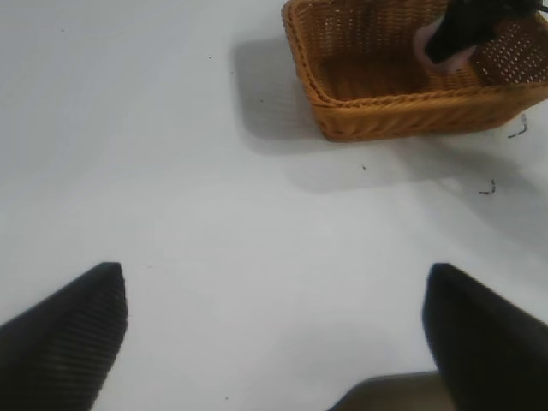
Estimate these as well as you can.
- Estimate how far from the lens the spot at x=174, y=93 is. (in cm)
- 47.9 cm
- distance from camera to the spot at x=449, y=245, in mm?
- 378 mm
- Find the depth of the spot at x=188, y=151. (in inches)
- 17.0 in
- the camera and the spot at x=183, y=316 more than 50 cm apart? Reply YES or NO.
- NO
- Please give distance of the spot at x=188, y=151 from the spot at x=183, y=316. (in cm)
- 16.5 cm
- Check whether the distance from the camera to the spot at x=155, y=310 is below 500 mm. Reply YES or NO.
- YES
